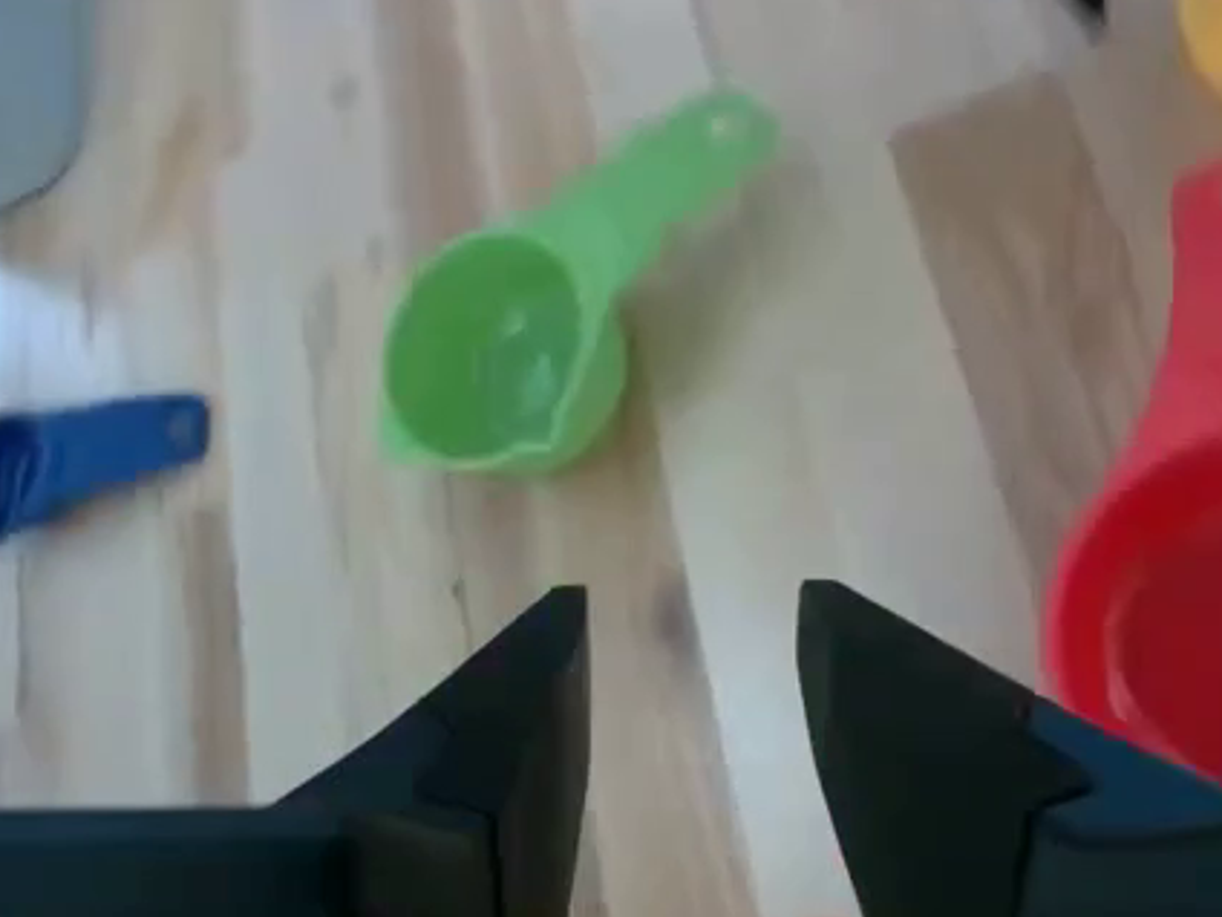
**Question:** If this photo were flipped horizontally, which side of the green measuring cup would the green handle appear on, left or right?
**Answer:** left

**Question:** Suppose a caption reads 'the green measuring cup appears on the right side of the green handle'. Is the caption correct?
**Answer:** no

